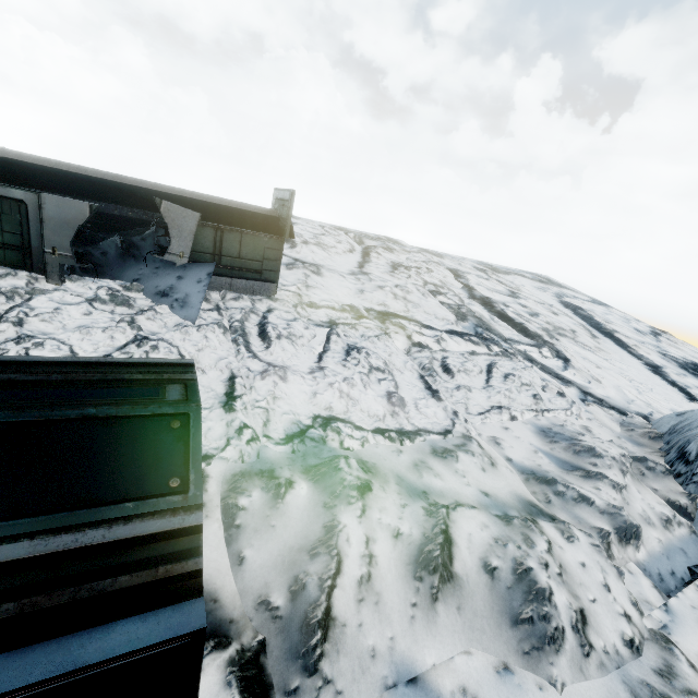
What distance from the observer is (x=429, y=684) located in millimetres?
4715

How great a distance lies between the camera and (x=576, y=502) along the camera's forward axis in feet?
27.7

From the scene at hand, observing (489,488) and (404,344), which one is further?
(404,344)

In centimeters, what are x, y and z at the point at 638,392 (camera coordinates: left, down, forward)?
(-1469, 219, 1770)

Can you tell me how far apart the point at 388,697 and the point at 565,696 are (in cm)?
265

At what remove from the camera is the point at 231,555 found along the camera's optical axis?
548 cm

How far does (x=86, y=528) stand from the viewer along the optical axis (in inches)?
90.1

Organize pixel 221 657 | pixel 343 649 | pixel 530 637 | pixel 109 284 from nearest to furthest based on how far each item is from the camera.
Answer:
1. pixel 221 657
2. pixel 343 649
3. pixel 530 637
4. pixel 109 284

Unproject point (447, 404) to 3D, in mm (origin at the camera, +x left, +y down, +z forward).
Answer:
(-3171, 1769, 11211)

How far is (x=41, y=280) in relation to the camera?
417 inches

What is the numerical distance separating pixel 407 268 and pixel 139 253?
55.3ft

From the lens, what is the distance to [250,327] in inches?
469

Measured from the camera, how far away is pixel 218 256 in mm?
13109

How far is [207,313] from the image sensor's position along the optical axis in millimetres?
11680

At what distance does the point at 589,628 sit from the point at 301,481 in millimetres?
5362

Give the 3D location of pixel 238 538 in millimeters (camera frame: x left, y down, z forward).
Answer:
(1798, 3073, 5668)

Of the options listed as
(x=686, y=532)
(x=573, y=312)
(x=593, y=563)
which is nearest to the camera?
(x=593, y=563)

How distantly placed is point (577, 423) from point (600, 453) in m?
2.92

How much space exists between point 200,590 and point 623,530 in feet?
31.0

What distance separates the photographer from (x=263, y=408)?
8.59 m

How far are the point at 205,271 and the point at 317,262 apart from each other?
902cm

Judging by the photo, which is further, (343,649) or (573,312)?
(573,312)

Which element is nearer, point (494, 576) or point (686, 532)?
point (494, 576)
